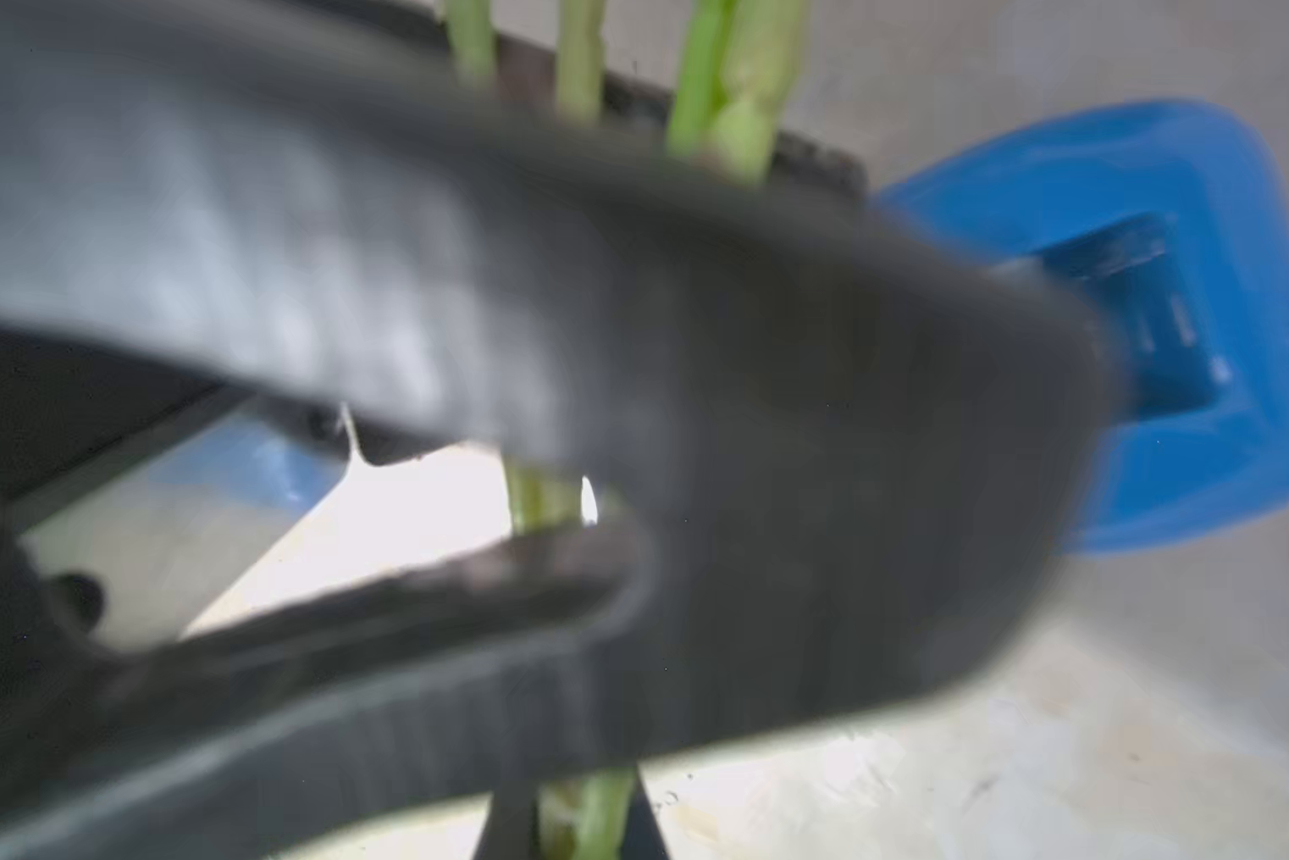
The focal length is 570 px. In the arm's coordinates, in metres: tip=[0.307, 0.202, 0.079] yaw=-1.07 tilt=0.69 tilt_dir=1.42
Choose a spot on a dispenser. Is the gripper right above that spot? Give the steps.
Dispenser: at (1219, 352)
Where the gripper would land: (714, 574)
Error right in the picture ~ 0.076 m
Error up in the picture ~ 0.056 m
Picture right, in the arm's axes = (cos(yaw), sin(yaw)) = (cos(-1.07), sin(-1.07)) = (0.480, -0.877)
Picture up, in the arm's axes = (-sin(yaw), cos(yaw)) = (0.877, 0.480)
Move = error right * picture right + error up * picture up = 0.076 * (0.480, -0.877) + 0.056 * (0.877, 0.480) = (0.086, -0.040) m
Target = tip + move = (0.307, 0.202) + (0.086, -0.040) = (0.393, 0.162) m
Length of the move = sqrt(0.086**2 + (-0.040)**2) = 0.095 m
Lined up (within 0.02 m)? 0.095 >= 0.02, so no
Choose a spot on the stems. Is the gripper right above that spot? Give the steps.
Stems: at (587, 818)
Where the gripper would land: (714, 574)
Error right in the picture ~ 0.016 m (as if seen from straight overhead; perspective puts the point's pixel left of the landing spot)
Error up in the picture ~ 0.005 m (as if seen from straight overhead; perspective puts the point's pixel below the landing spot)
Picture right, in the arm's axes = (cos(yaw), sin(yaw)) = (cos(-1.07), sin(-1.07)) = (0.480, -0.877)
Picture up, in the arm's axes = (-sin(yaw), cos(yaw)) = (0.877, 0.480)
Move = error right * picture right + error up * picture up = 0.016 * (0.480, -0.877) + 0.005 * (0.877, 0.480) = (0.012, -0.012) m
Target = tip + move = (0.307, 0.202) + (0.012, -0.012) = (0.319, 0.190) m
Length of the move = sqrt(0.012**2 + (-0.012)**2) = 0.017 m
Lined up (within 0.02 m)? 0.017 < 0.02, so yes
